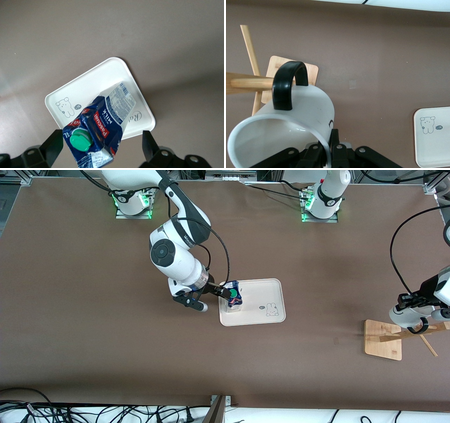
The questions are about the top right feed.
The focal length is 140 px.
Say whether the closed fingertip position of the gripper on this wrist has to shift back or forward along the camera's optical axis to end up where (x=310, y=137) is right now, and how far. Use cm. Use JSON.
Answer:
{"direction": "forward", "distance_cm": 4.7}

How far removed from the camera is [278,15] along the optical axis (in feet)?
1.475

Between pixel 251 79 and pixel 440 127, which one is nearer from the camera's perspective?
pixel 251 79

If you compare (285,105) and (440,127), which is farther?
(440,127)

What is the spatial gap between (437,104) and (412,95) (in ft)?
0.349

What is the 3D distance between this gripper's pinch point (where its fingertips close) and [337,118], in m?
0.310

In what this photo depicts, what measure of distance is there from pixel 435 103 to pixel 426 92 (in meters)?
0.054

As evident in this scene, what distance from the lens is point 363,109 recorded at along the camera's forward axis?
47.7 centimetres

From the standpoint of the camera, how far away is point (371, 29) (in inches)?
18.82

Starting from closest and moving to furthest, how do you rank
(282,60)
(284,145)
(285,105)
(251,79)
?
(285,105)
(251,79)
(284,145)
(282,60)

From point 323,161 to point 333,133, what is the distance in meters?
0.030

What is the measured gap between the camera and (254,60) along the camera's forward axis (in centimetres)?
21.9

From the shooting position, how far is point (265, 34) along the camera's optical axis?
0.446 meters

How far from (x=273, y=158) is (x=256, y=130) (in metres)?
0.056

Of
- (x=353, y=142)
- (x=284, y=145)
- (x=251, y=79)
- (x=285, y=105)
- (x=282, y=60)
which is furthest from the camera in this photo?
(x=353, y=142)

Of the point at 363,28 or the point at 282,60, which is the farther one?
the point at 363,28

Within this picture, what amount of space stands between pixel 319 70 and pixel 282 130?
298mm

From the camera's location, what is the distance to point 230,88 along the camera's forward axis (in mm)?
151

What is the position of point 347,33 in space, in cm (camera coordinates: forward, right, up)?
(47.1, 3.0, 18.0)

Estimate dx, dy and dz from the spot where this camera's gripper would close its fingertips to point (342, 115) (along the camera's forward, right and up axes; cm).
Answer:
(30.7, 2.2, -4.1)

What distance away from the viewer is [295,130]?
205mm

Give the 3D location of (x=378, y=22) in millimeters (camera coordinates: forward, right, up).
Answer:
(480, 139, 224)

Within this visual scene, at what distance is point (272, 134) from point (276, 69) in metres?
0.323

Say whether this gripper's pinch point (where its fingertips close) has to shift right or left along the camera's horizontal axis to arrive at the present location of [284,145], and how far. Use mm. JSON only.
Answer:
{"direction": "left", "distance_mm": 61}

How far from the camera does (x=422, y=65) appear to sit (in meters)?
0.496

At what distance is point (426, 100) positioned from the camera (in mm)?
498

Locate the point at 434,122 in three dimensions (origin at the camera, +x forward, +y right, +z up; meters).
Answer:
(0.500, 0.354, -0.137)
